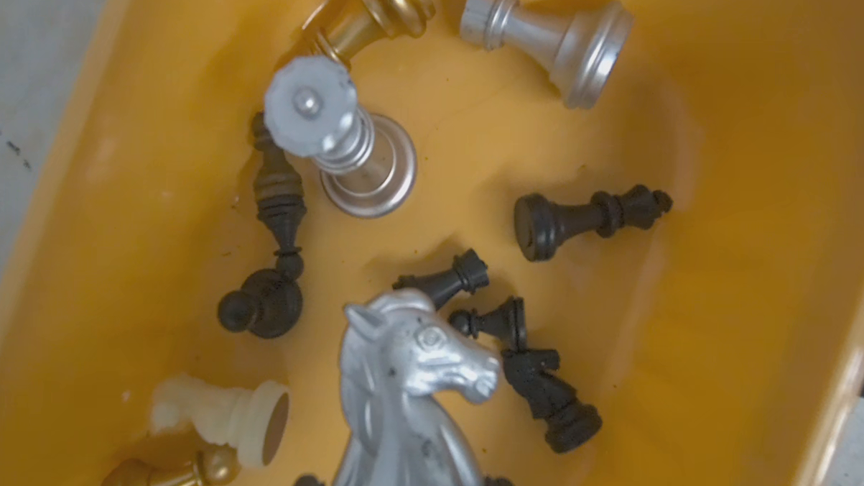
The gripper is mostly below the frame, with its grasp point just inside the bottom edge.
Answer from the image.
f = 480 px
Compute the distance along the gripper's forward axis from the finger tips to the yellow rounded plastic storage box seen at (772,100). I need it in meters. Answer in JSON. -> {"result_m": 0.053}
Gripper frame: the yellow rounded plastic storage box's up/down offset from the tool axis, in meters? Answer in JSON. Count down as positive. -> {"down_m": -0.058}
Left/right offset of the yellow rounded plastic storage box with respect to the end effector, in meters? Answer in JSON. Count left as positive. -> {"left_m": -0.094}
